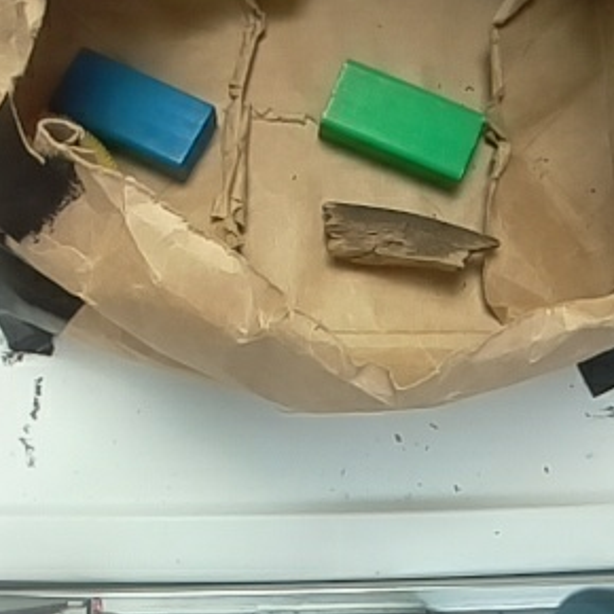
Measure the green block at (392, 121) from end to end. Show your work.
Real size ≈ 6.0 cm
Edge pixels: (330, 96), (472, 153)
Size in pixels = √((472 − 330)² + (153 − 96)²) = 153 px
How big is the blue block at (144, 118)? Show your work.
Real size ≈ 6.4 cm
Edge pixels: (63, 81), (205, 147)
Size in pixels = √((205 − 63)² + (147 − 81)²) = 157 px
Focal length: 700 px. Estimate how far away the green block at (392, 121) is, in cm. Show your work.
Distance = focal length × real size ÷ size in pixels = 700 × 6.0 ÷ 153 = 27.5 cm
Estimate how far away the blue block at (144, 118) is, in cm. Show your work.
Distance = focal length × real size ÷ size in pixels = 700 × 6.4 ÷ 157 = 28.5 cm
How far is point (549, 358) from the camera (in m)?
0.162
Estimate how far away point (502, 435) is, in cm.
27.9
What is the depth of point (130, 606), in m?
0.277
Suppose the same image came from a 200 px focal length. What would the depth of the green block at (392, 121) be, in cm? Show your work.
Distance = focal length × real size ÷ size in pixels = 200 × 6.0 ÷ 153 = 7.8 cm
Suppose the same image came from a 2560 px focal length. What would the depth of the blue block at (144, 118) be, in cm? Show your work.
Distance = focal length × real size ÷ size in pixels = 2560 × 6.4 ÷ 157 = 104.4 cm
